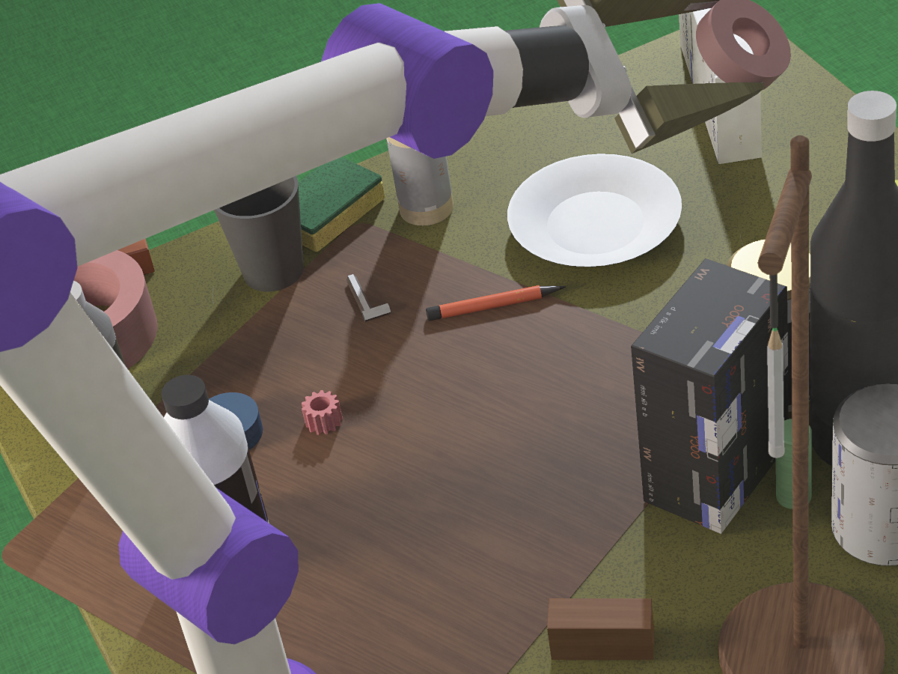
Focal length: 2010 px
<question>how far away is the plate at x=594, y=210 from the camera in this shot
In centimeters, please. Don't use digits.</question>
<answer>one hundred sixty-nine centimetres</answer>
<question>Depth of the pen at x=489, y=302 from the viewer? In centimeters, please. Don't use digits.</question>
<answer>one hundred sixty-one centimetres</answer>
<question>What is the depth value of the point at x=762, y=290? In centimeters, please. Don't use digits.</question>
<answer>one hundred thirty-seven centimetres</answer>
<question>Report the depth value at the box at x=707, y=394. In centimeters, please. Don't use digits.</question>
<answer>one hundred thirty-three centimetres</answer>
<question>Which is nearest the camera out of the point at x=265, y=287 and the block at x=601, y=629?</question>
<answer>the block at x=601, y=629</answer>
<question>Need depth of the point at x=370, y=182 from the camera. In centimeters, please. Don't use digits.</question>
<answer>one hundred seventy-one centimetres</answer>
